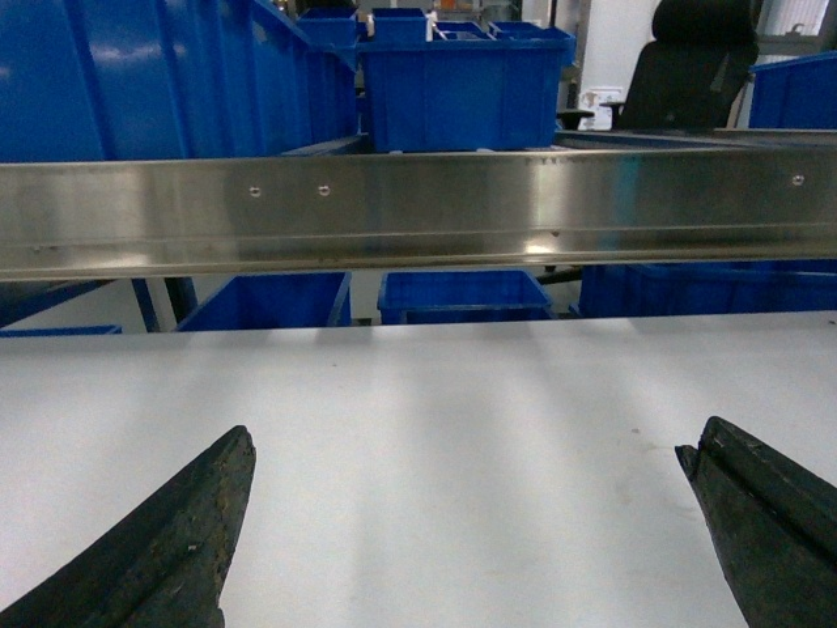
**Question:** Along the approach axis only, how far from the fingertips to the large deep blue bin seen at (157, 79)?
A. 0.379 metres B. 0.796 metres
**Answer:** A

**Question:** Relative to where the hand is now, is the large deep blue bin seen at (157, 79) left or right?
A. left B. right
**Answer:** A

